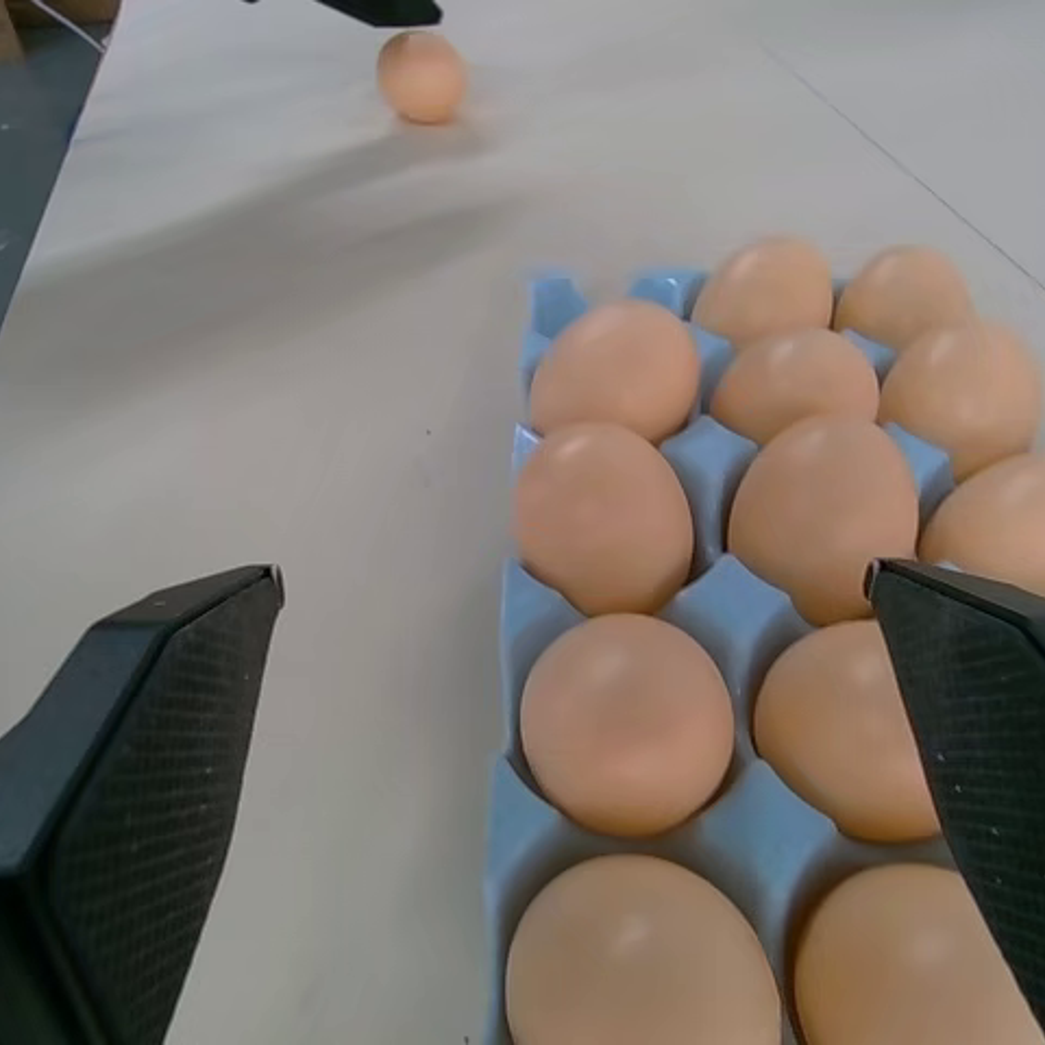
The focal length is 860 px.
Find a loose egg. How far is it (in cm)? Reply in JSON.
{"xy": [421, 72], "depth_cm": 39.7}
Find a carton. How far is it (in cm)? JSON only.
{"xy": [726, 599], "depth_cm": 17.3}
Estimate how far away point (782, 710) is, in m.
0.156
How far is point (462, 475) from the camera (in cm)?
25.2
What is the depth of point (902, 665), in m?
0.095
